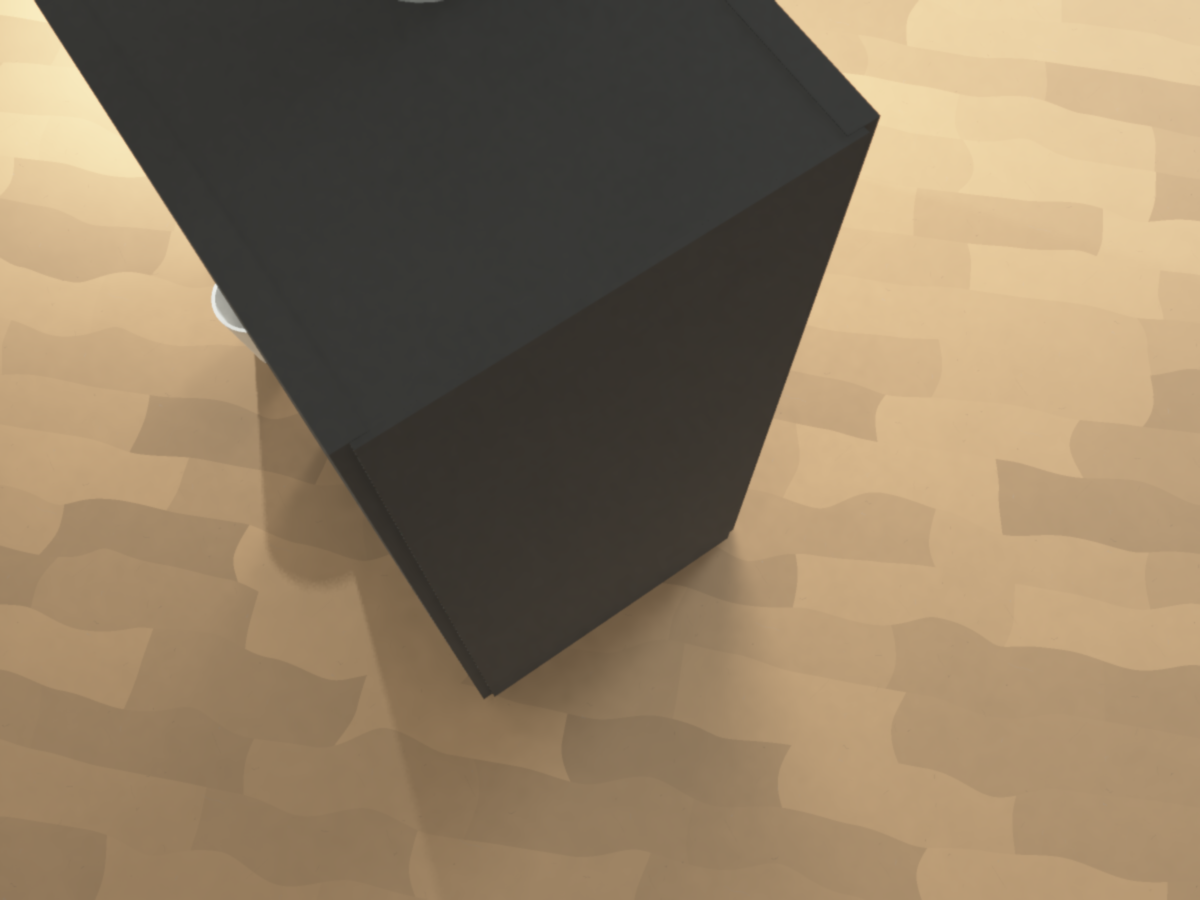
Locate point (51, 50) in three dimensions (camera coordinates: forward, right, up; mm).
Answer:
(1252, -576, 420)

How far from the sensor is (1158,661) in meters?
1.025

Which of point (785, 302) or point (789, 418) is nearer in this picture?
point (785, 302)

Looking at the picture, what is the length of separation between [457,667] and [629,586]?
17.3 centimetres

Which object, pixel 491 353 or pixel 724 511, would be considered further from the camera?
pixel 724 511

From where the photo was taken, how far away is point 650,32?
512 mm

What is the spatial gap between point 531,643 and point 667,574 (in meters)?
0.160

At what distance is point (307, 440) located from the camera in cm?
109.9

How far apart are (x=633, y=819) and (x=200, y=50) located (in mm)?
699

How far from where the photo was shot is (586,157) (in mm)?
491

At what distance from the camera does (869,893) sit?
96.1 centimetres

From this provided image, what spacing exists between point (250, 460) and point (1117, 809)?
0.808 m

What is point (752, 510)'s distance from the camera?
1074 millimetres

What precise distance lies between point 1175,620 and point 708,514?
17.36 inches

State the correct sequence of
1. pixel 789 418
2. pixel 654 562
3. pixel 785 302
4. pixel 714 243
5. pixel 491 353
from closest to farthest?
pixel 491 353 < pixel 714 243 < pixel 785 302 < pixel 654 562 < pixel 789 418

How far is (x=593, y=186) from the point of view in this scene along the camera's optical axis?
48.6 cm

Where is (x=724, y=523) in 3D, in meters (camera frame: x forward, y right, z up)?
(0.999, 0.104, -0.062)

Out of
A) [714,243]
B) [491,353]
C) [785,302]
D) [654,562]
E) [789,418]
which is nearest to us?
[491,353]

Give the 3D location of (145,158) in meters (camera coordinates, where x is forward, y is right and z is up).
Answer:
(0.491, -0.187, 0.120)

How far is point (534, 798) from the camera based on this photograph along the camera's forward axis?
98.8cm

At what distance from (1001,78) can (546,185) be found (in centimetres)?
91.0

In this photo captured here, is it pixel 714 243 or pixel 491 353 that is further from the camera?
pixel 714 243

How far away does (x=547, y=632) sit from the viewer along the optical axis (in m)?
0.929
